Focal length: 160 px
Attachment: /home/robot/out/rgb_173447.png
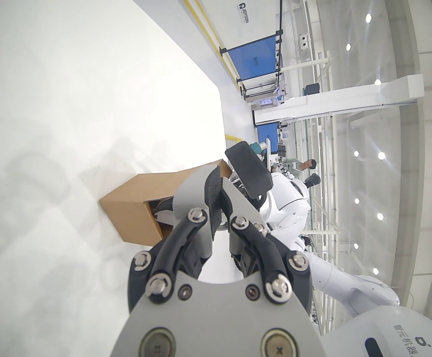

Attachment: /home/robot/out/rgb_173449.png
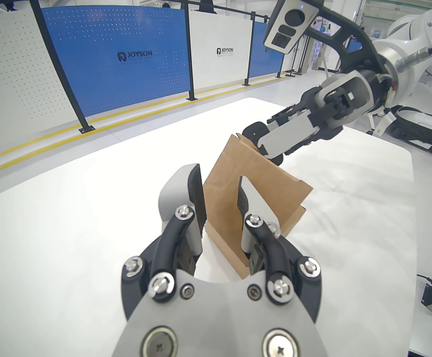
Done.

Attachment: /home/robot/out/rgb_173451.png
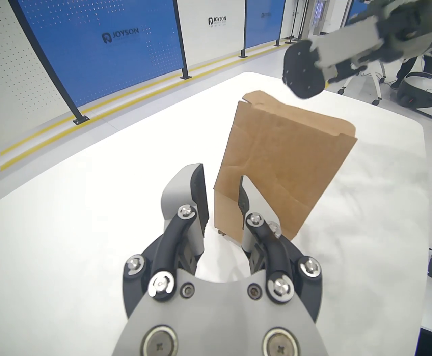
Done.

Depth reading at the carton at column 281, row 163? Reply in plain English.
The depth is 126mm.
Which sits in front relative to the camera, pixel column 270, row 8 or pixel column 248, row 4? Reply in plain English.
Should be pixel column 248, row 4.
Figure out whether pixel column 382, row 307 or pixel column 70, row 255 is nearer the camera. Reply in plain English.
The nearer one is pixel column 382, row 307.
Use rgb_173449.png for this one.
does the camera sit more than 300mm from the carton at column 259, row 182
No
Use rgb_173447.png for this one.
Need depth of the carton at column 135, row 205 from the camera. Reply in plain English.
Roughly 193mm.
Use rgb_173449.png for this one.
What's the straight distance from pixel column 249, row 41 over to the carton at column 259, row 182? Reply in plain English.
My estimate is 3596mm.
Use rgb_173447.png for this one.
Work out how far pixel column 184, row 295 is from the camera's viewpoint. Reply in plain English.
Estimated at 58mm.
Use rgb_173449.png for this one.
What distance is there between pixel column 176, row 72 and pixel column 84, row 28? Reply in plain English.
The distance is about 1058mm.
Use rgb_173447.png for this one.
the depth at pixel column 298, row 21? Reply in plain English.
4301mm or so.
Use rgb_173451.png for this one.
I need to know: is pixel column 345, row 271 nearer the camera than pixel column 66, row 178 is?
Yes
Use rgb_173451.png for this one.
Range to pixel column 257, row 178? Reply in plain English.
I'd say 141mm.
